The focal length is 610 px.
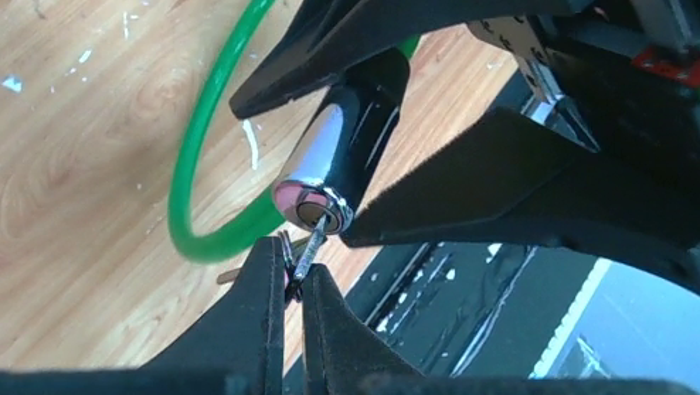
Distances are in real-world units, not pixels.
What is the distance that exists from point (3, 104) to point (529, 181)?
0.269 metres

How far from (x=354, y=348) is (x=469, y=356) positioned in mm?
358

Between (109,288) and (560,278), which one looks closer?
(109,288)

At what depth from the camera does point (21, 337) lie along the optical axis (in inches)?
11.85

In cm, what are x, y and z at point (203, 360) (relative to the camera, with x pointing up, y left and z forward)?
(-2.3, 2.0, 8.4)

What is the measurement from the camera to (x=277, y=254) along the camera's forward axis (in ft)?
0.443

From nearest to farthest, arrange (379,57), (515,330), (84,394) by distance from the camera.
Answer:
(84,394)
(379,57)
(515,330)

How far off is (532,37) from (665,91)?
0.045m

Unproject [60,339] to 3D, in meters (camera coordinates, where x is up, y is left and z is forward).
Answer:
(-0.074, 0.152, 0.309)

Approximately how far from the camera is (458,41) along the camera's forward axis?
46.0cm

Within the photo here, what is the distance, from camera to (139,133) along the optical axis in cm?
34.1

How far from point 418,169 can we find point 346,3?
7.2 cm

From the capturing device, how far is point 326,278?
4.98 inches

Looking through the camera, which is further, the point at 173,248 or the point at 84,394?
the point at 173,248

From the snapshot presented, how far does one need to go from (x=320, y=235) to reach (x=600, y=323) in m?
0.405

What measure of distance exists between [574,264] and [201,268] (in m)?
0.290

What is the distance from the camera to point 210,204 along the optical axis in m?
0.356

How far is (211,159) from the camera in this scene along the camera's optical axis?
0.360 meters

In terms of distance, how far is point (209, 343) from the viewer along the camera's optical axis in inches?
3.52

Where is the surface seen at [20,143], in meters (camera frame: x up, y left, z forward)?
(0.029, 0.175, 0.311)

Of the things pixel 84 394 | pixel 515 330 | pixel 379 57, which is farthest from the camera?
pixel 515 330

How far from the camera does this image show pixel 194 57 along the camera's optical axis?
362mm
